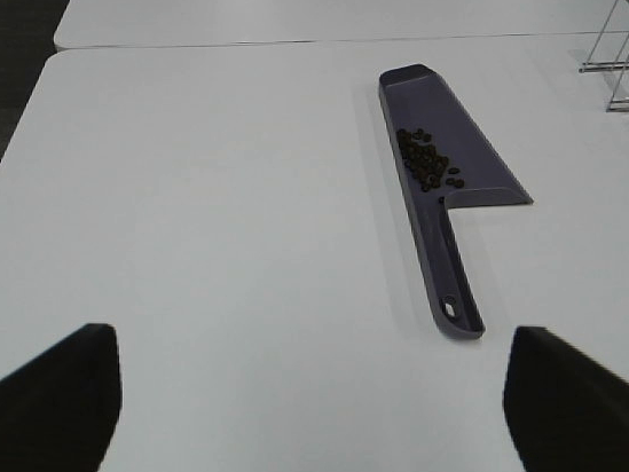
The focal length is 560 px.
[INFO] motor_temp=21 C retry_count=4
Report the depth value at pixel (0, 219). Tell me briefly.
Estimated at 47.0 centimetres.

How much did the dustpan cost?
I can't tell the dustpan's price from the photo.

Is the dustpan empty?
No, it has small dark pieces in it.

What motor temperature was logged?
21 C

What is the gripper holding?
The gripper isn't holding anything.

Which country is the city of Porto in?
Portugal

